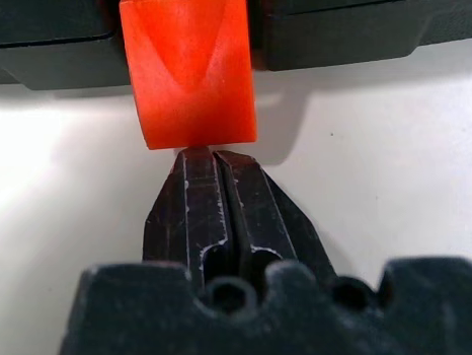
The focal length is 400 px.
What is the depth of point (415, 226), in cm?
9.0
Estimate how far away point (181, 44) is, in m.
0.09
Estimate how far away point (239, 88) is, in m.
0.09
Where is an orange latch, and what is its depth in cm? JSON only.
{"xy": [183, 25], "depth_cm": 8.6}
